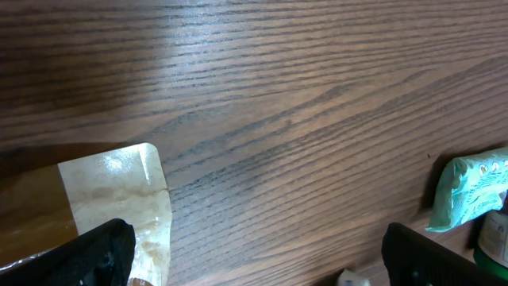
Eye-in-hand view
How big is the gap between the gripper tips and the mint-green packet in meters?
0.235
